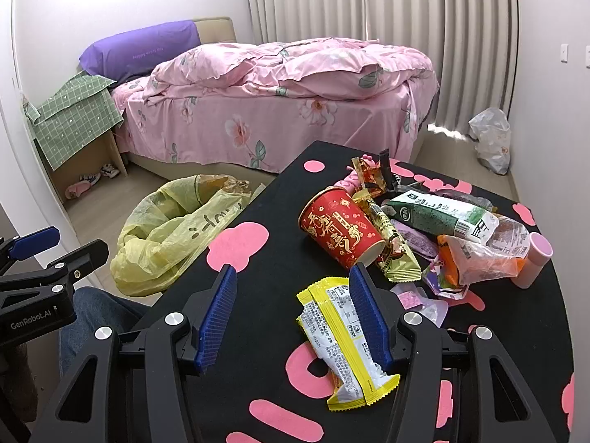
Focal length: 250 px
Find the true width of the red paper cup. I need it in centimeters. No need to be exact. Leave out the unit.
6

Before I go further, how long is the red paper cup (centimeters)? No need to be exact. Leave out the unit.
10

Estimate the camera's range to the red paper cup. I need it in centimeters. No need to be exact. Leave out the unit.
27

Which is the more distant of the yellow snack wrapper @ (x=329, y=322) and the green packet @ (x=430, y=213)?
green packet

